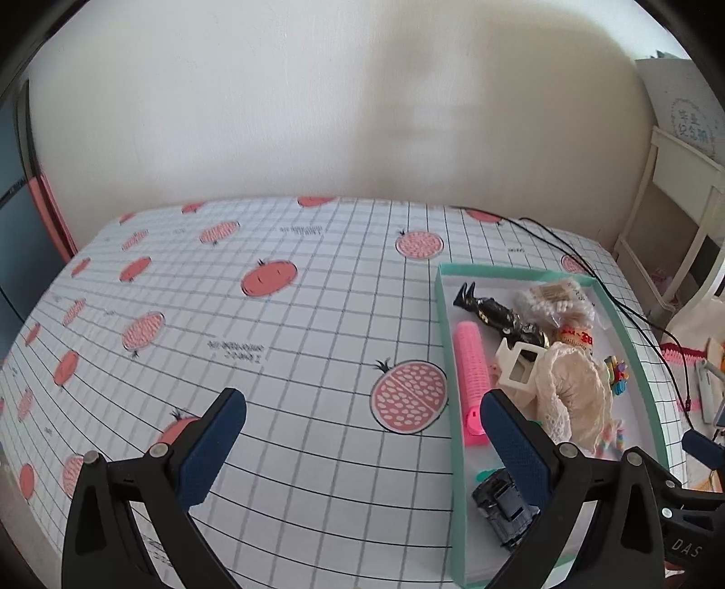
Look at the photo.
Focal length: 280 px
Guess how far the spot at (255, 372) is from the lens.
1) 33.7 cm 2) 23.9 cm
2
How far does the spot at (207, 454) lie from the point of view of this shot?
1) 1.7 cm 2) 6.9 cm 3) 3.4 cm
2
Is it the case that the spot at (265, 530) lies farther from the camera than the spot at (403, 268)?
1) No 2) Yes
1
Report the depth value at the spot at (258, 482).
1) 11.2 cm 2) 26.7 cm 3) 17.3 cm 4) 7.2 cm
3
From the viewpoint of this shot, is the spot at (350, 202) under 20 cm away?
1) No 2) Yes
1
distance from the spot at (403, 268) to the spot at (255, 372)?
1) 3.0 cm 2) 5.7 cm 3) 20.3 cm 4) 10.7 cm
3
